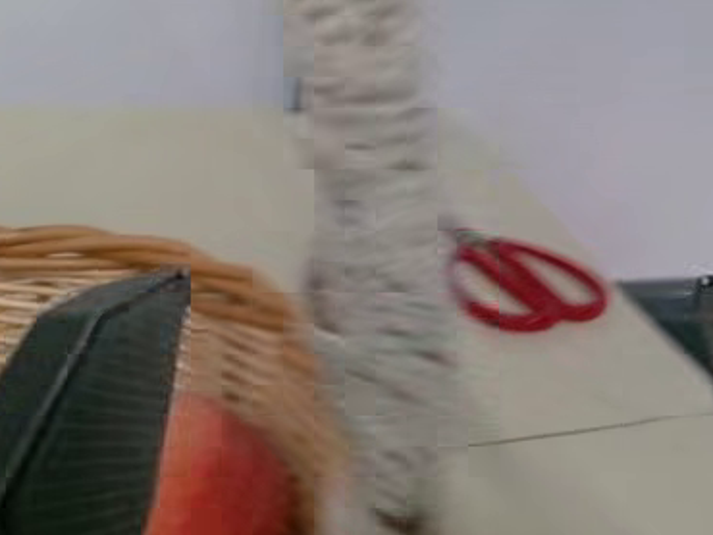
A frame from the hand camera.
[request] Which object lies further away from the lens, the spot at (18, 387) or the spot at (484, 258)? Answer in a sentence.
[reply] Depth comparison of the spot at (18, 387) and the spot at (484, 258): the farther is the spot at (484, 258).
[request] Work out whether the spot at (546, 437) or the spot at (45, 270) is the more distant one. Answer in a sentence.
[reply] Of the spot at (546, 437) and the spot at (45, 270), the one farther from the camera is the spot at (546, 437).
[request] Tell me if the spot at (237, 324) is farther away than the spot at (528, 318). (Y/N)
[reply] N
